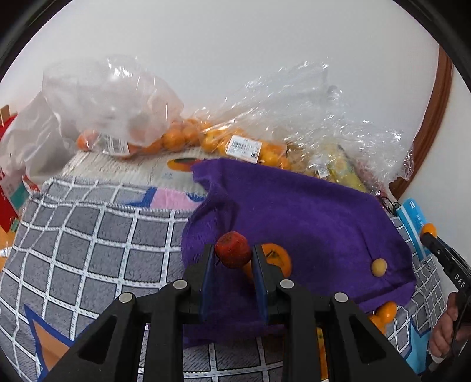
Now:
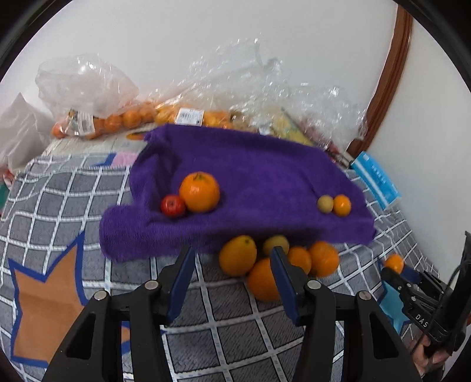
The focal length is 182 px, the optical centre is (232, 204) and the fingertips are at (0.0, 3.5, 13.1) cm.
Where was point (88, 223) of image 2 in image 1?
[125, 288]
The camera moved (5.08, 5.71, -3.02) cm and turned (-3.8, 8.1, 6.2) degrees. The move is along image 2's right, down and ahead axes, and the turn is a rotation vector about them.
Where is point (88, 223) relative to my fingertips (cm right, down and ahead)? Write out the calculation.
Same point in image 1: (125, 288)
Lens distortion: too large to triangulate
Depth by eye ≈ 14.9 cm
Right of the camera ≈ -15.5 cm
Down from the camera ≈ 2.0 cm
From the fingertips = (right, down, depth) - fingertips = (-15.5, 2.0, 14.9) - (0.0, 3.5, 13.1) = (-15.5, -1.5, 1.8) cm
Between the fingers? no
